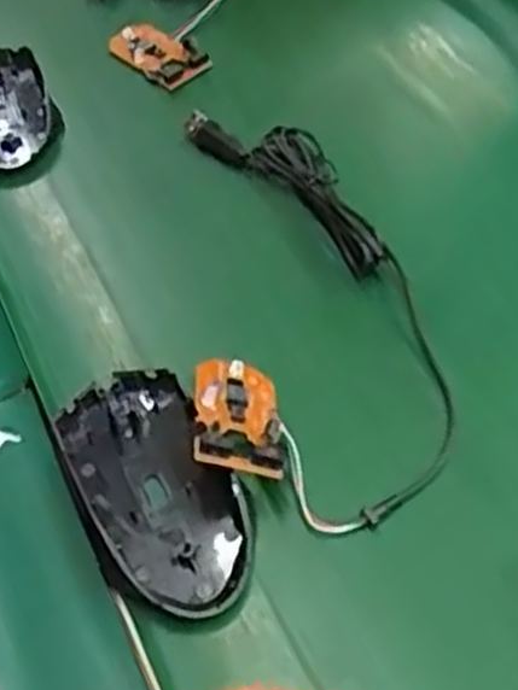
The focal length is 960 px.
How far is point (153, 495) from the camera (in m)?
0.39
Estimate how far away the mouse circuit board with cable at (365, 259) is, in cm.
45.4
